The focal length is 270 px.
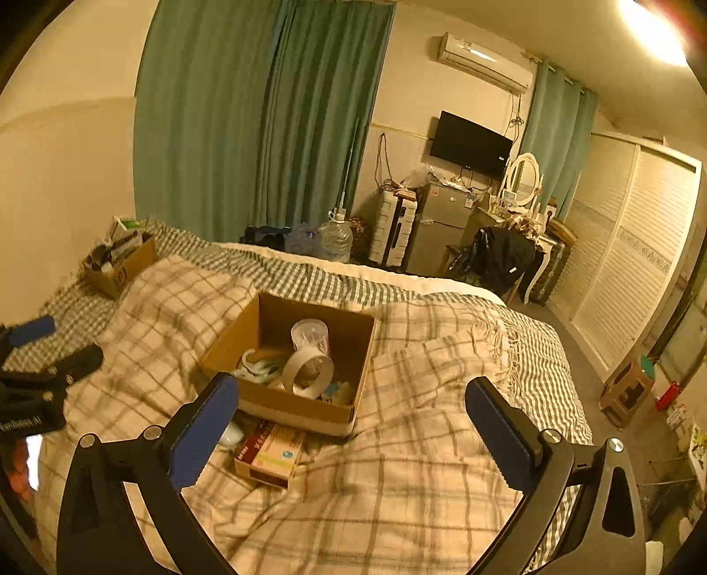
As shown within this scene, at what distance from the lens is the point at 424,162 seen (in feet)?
7.054

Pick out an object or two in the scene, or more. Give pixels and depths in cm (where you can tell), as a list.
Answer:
- flat red-and-yellow packet [272, 452]: 30.6 cm
- black jacket [503, 257]: 137.5 cm
- clear cup [309, 334]

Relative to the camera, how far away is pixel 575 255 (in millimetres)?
2058

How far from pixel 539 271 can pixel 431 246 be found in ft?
3.804

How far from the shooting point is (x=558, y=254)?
2.062 metres

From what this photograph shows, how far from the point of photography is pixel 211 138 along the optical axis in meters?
1.286

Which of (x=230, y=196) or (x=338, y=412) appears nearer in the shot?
(x=338, y=412)

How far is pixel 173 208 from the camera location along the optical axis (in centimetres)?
113.3

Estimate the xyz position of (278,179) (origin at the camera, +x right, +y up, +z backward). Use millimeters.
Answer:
(-694, 1092, -2311)

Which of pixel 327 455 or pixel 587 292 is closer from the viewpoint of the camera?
pixel 327 455

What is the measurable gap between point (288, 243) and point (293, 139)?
0.976m

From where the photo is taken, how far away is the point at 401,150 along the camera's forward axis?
211.2cm

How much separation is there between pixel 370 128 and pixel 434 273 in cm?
139.4

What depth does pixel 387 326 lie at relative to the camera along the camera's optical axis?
0.561m

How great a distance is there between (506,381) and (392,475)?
0.324 meters

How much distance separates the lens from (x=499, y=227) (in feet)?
4.877

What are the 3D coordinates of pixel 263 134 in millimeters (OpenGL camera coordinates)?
(-796, 1436, -2011)

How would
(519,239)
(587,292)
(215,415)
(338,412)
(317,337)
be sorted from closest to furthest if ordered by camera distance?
1. (215,415)
2. (338,412)
3. (317,337)
4. (519,239)
5. (587,292)
